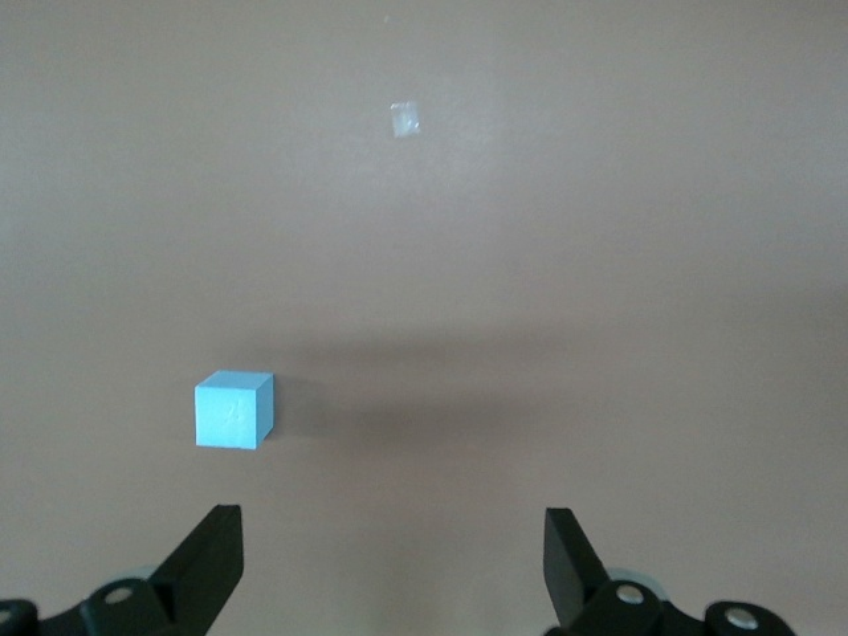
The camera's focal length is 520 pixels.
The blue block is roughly 7.3 centimeters across.
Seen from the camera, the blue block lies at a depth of 50.1 centimeters.
